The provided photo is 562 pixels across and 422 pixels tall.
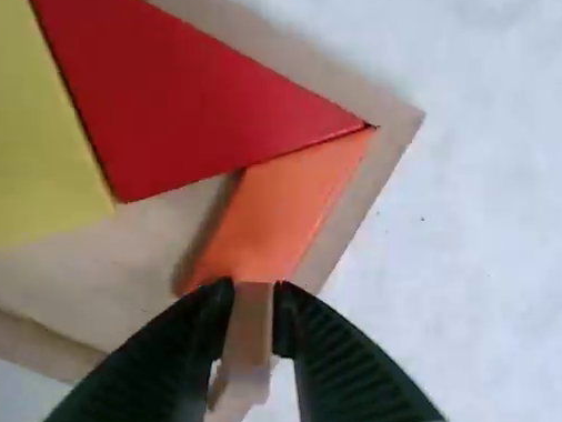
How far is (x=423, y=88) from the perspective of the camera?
0.490 ft

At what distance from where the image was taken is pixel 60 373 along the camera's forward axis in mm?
169

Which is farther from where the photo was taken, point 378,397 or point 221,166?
point 221,166

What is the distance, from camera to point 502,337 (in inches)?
6.80

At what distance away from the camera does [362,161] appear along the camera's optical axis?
0.477 ft

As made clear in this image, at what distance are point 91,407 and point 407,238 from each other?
0.354 feet

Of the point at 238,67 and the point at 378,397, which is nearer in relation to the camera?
the point at 378,397

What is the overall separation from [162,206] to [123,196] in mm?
12

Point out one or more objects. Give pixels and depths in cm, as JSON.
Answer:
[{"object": "square wooden tray", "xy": [360, 194], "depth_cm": 15.0}]

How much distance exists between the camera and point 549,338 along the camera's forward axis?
6.80 inches

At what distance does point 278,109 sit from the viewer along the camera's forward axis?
0.455 ft

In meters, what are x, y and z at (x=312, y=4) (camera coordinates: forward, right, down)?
(0.142, 0.009, -0.057)

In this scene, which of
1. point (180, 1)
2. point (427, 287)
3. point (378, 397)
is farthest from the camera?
point (427, 287)

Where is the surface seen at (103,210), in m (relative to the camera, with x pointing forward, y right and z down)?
(0.147, -0.052, 0.000)

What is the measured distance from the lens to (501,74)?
149mm

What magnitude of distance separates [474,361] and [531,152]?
2.85 inches

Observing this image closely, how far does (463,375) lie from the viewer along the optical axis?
0.18 metres

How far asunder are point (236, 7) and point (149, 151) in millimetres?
45
